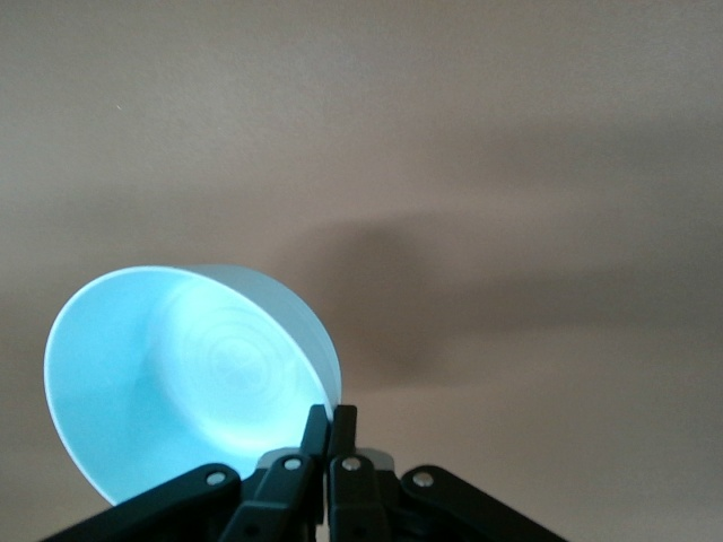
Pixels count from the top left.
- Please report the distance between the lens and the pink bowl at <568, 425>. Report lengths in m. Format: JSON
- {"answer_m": null}
